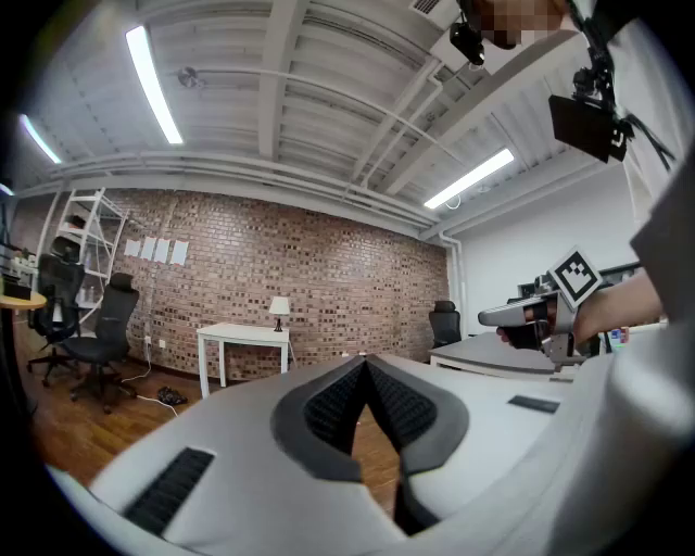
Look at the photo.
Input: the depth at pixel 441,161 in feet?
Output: 5.6 ft
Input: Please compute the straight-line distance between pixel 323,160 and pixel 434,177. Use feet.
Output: 5.1 ft
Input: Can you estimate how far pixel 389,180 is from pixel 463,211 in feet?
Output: 4.0 ft
